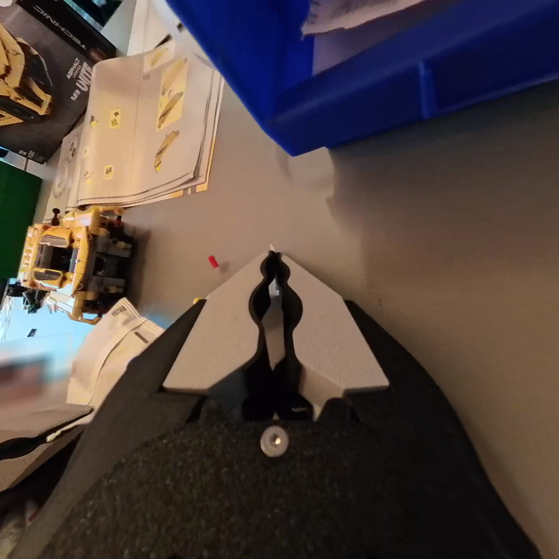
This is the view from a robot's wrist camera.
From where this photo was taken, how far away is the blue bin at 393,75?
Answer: 3.0 in
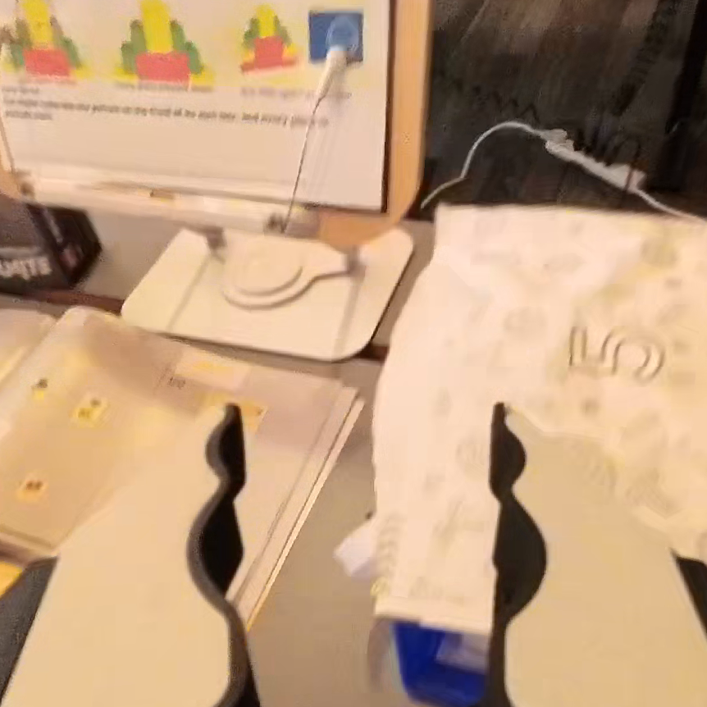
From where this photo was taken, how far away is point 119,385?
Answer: 19.7 in
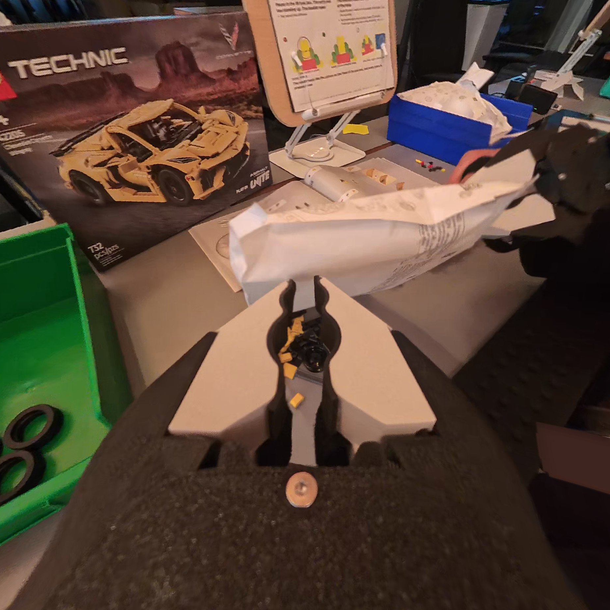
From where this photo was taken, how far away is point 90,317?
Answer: 10.3 in
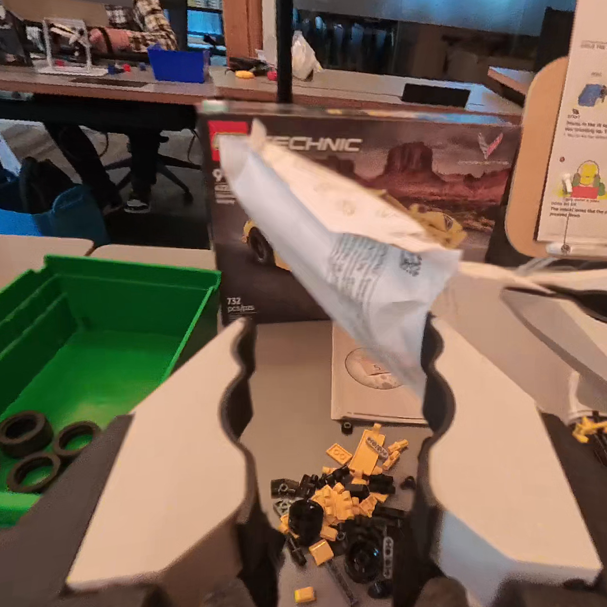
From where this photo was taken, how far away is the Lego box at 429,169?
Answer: 21.4 in
